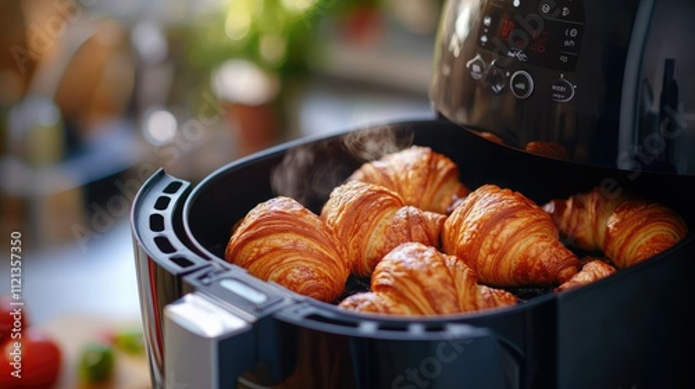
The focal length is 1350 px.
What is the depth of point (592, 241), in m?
0.923
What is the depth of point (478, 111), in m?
0.893
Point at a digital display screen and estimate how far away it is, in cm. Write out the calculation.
Pixel: (530, 38)
Opposite edges: (481, 27), (578, 49)
Size in the image = √((578 - 481)² + (49 - 27)²) = 99 px
Physical size ≈ 6.4 cm
Distance from the camera = focal length · physical size / size in the image = 1350 · 6.4 / 99 = 87.3 cm
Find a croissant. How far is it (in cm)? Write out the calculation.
Pixel: (426, 285)
Opposite edges: (342, 300), (513, 295)
Size in the image = √((513 - 342)² + (300 - 295)²) = 171 px
Physical size ≈ 10.1 cm
Distance from the camera = focal length · physical size / size in the image = 1350 · 10.1 / 171 = 79.7 cm
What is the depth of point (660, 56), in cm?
82.4
